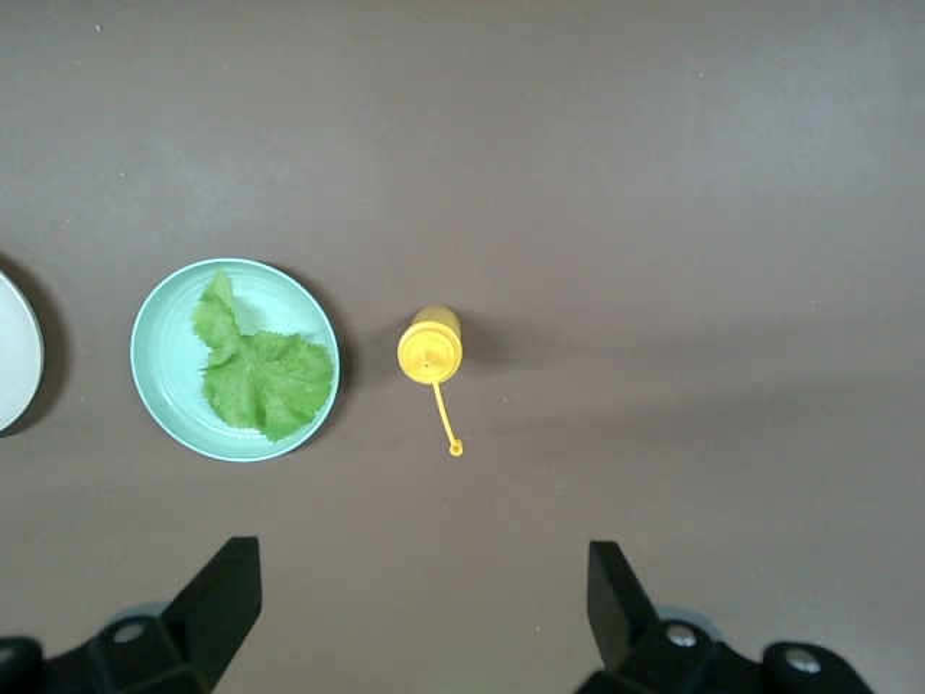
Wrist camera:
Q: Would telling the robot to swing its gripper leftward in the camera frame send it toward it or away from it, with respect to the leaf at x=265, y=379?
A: toward it
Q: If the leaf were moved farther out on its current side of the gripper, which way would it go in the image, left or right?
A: left
